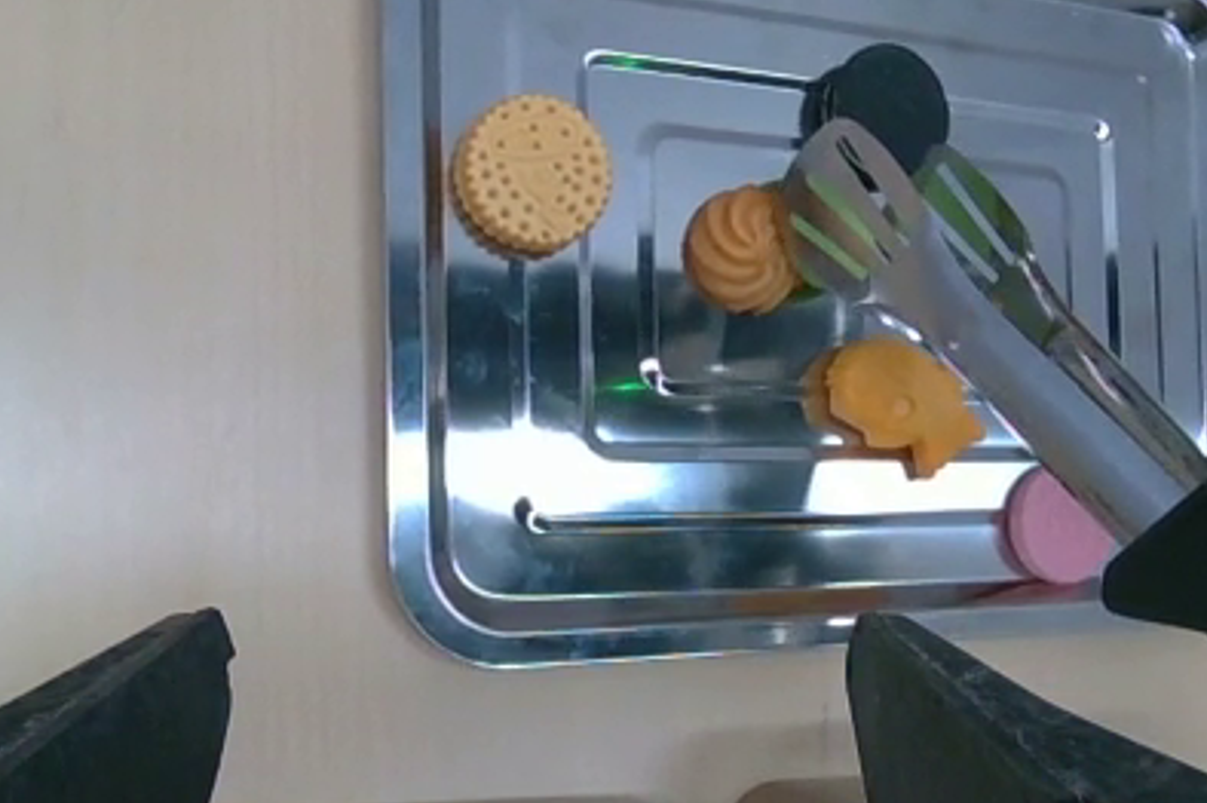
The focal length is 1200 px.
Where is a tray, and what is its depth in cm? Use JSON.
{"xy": [614, 479], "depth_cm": 38.4}
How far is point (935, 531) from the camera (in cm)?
42.6
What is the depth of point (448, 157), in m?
0.368
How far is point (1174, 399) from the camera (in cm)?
47.0
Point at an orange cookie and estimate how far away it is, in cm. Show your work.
Position in the image: (531, 163)
Opposite edges: (529, 96), (529, 255)
Span in the image = 255 - 96 = 159 px
Actual span ≈ 4.9 cm
Distance from the camera = focal length · actual span / span in the image = 1200 · 4.9 / 159 = 37.0 cm
